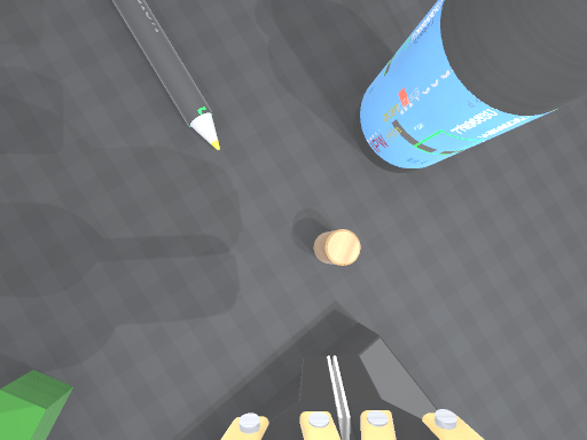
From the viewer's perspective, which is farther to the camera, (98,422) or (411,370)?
(411,370)

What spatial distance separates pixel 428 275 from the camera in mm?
252

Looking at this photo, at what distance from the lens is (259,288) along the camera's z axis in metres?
0.236

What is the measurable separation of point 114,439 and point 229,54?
23.4cm

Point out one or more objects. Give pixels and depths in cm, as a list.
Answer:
- cylinder (337, 248): 21.0 cm
- bottle (472, 78): 13.7 cm
- marker (169, 68): 22.3 cm
- block (31, 406): 18.7 cm

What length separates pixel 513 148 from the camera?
0.267 meters

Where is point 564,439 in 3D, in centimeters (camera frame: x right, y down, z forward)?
(17.6, 14.3, 25.6)

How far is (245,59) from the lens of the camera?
0.246 m

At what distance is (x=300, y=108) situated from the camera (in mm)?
248

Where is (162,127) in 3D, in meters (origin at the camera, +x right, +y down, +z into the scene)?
(-0.078, -0.055, 0.236)

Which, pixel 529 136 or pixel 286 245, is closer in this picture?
pixel 286 245

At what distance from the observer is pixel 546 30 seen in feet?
0.369

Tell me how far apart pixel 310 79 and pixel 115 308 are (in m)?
0.181

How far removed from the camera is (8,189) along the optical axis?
0.221m

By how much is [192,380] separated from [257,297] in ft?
0.197

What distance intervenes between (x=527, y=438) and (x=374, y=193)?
0.186 meters

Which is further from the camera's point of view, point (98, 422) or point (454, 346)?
point (454, 346)

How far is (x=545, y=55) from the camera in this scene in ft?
0.383
